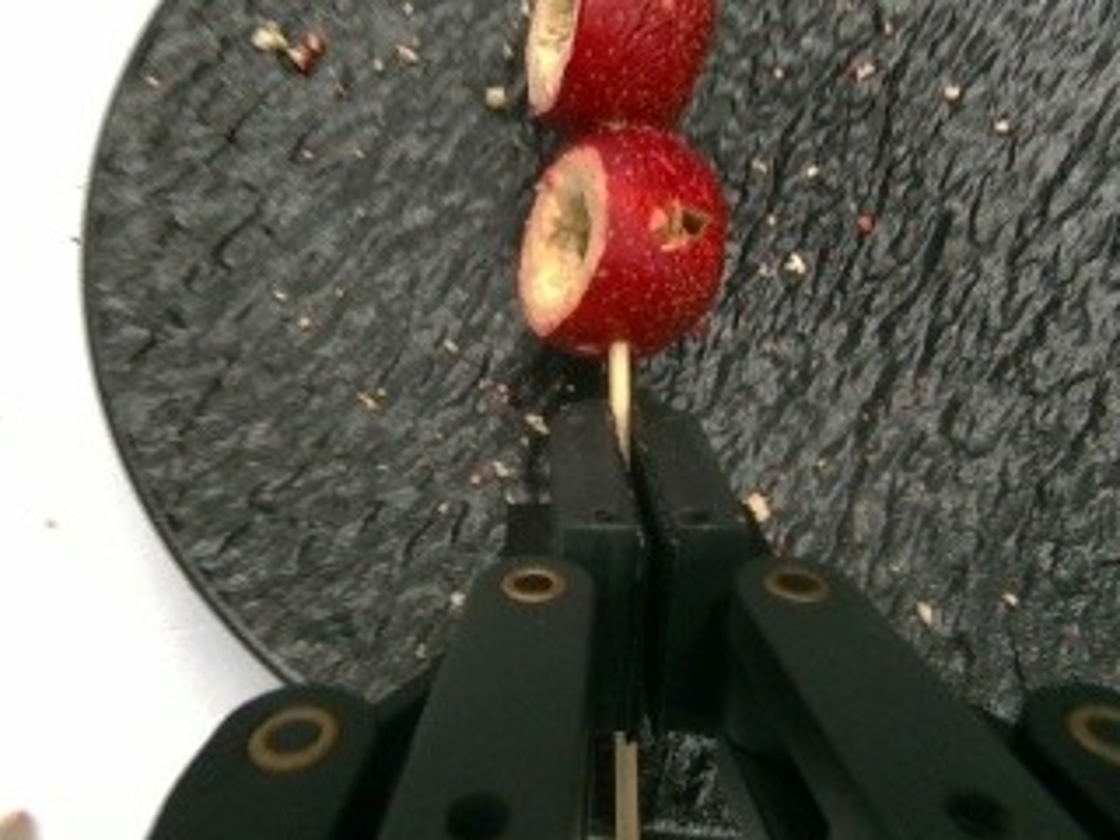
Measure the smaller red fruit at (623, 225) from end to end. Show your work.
Actual size ≈ 2.5 cm
Edge pixels: (623, 131), (623, 341)
Apparent size = 341 − 131 = 210 px
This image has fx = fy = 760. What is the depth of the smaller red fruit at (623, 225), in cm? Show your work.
Distance from the camera = focal length × actual size / apparent size = 760 × 2.5 / 210 = 9.0 cm
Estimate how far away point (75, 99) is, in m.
0.160
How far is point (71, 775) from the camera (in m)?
0.122
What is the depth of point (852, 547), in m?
0.122
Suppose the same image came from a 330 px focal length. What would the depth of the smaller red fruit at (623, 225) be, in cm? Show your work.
Distance from the camera = focal length × actual size / apparent size = 330 × 2.5 / 210 = 3.9 cm
